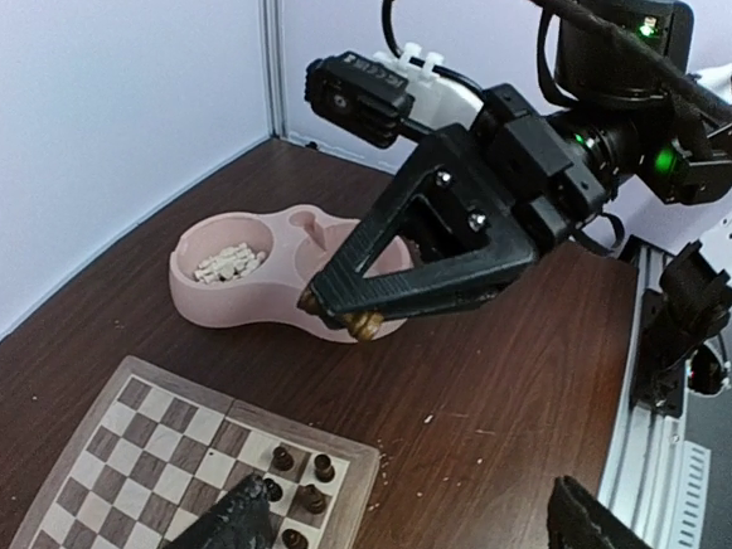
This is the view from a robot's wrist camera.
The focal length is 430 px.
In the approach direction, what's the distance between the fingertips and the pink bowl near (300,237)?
40.5 cm
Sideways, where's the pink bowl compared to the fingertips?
13.0 cm to the left
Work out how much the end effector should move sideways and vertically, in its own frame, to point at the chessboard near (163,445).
22.1 cm to the left / 17.9 cm down
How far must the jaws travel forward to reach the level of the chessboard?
16.7 cm
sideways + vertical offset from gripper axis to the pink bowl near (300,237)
13.0 cm to the left / 6.7 cm down
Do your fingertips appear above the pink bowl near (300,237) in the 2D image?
no
